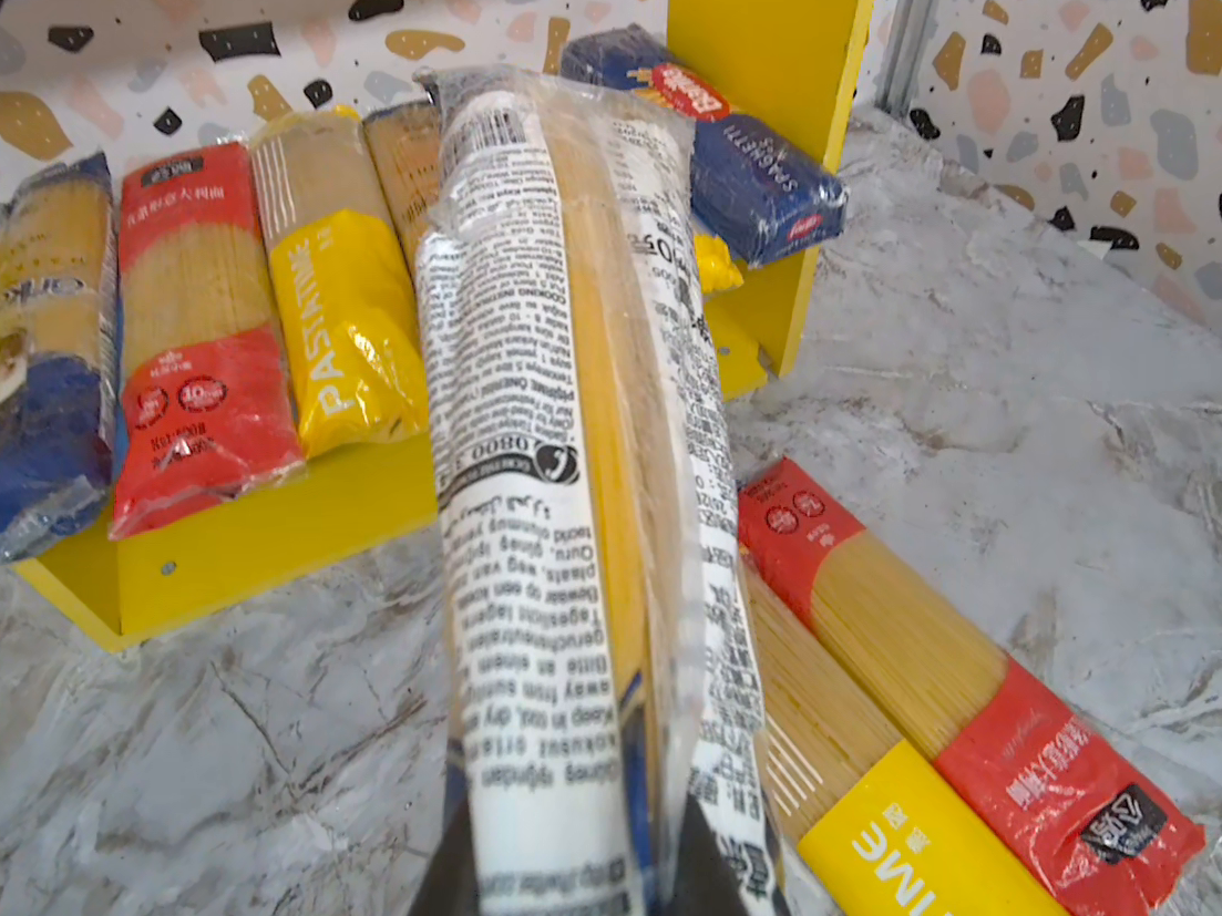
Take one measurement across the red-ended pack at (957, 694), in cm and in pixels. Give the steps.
True size ≈ 7.2 cm
Endpoints: (913, 742), (1001, 649)
Size in the image = √((1001 − 913)² + (742 − 649)²) = 128 px
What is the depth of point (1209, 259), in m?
0.66
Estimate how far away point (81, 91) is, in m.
0.53
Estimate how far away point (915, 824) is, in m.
0.36
